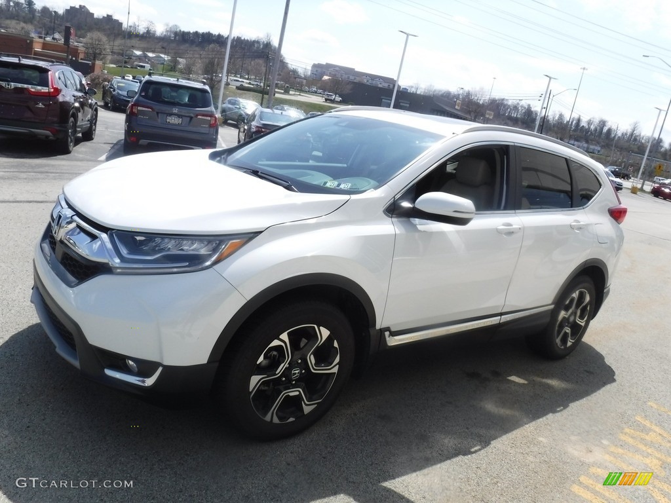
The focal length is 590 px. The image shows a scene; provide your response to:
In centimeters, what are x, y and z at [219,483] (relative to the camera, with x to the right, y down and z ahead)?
(-54, 108, 273)

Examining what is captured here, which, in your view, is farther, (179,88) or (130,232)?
(179,88)

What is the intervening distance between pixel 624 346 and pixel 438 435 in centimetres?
319

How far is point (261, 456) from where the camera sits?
2994 millimetres

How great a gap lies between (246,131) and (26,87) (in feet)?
22.3

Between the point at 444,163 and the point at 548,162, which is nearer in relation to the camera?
the point at 444,163

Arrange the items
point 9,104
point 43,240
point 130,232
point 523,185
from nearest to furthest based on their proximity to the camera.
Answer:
point 130,232 < point 43,240 < point 523,185 < point 9,104

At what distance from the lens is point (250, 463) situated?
2.92 meters

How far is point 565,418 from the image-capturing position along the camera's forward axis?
402 cm

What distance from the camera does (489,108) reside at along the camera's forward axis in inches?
2394

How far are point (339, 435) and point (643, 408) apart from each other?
8.36ft

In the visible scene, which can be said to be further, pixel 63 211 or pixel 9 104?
pixel 9 104

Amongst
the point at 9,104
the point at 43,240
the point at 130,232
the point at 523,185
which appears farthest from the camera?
the point at 9,104

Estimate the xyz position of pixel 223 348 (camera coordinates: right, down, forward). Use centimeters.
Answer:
(-51, 45, 270)

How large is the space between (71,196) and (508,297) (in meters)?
2.85

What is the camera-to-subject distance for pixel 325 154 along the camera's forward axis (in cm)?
389

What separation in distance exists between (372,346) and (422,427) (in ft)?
2.19

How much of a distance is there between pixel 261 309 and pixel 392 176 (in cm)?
115

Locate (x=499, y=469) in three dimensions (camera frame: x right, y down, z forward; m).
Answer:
(0.92, 1.22, 3.29)

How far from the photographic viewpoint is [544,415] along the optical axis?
402cm

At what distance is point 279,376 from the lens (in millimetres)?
2979

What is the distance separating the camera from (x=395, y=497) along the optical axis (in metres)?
2.87

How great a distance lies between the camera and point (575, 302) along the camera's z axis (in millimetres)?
4859
